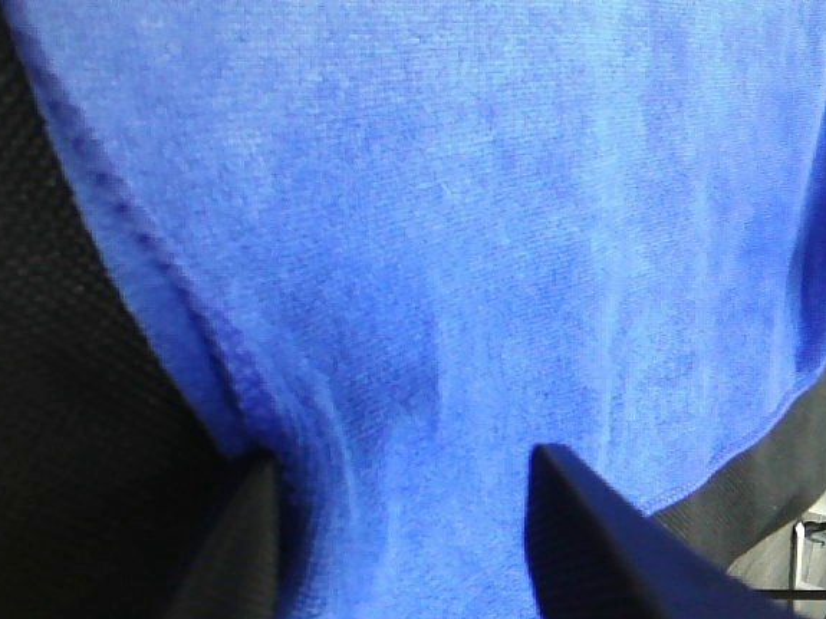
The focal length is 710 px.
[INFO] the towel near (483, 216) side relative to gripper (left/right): right
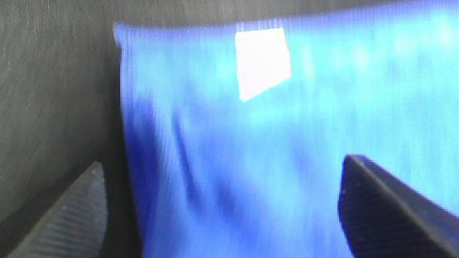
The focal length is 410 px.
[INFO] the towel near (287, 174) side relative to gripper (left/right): right
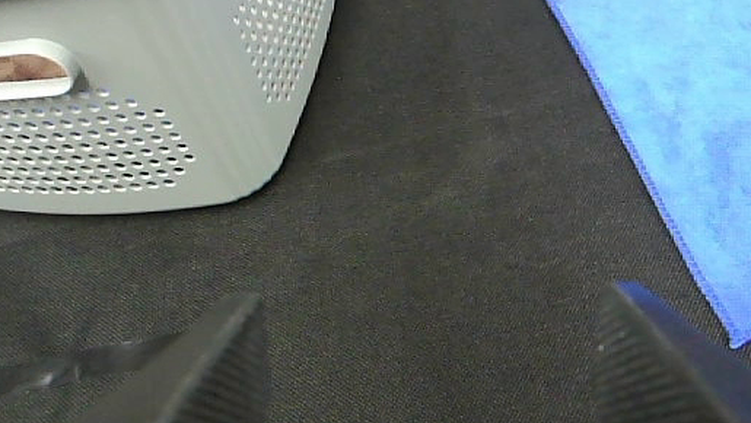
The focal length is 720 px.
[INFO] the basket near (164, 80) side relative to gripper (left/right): left
